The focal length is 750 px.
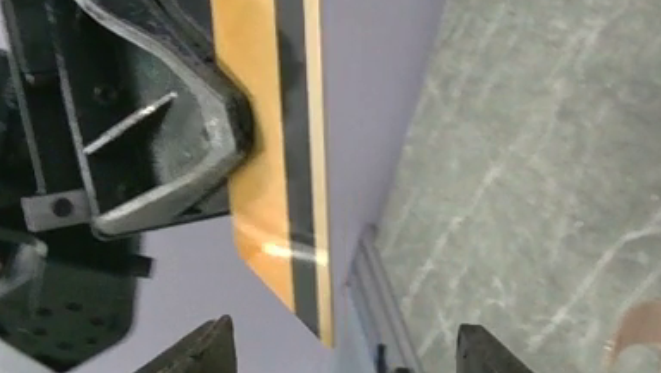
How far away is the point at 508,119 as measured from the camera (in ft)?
1.65

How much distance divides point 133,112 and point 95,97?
0.01 m

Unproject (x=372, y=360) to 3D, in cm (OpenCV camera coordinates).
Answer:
(3.9, 16.1, 67.9)

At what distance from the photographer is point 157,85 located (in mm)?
208

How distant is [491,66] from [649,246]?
234mm

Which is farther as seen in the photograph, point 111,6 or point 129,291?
point 129,291

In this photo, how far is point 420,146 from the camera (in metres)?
0.66

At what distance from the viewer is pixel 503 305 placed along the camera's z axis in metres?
0.47

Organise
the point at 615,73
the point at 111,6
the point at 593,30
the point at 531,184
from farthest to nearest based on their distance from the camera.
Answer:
the point at 531,184, the point at 593,30, the point at 615,73, the point at 111,6

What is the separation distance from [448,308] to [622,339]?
0.738 feet

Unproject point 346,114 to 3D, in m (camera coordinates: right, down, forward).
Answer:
(0.016, -0.066, 0.705)

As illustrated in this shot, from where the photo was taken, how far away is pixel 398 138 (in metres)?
0.72

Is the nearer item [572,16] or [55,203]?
[55,203]

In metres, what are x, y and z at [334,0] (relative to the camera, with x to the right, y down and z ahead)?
(0.005, -0.158, 0.653)

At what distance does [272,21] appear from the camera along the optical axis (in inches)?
6.35

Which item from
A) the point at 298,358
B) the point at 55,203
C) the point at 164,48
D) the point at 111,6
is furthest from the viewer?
the point at 298,358

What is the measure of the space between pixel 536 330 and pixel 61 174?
0.29 m

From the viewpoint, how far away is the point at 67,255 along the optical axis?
1.067ft

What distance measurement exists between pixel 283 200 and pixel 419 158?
50.5cm

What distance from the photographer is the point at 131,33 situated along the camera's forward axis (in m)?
0.20

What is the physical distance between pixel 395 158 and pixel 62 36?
1.723 feet

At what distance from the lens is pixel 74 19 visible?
0.23m

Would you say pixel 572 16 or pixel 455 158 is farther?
pixel 455 158
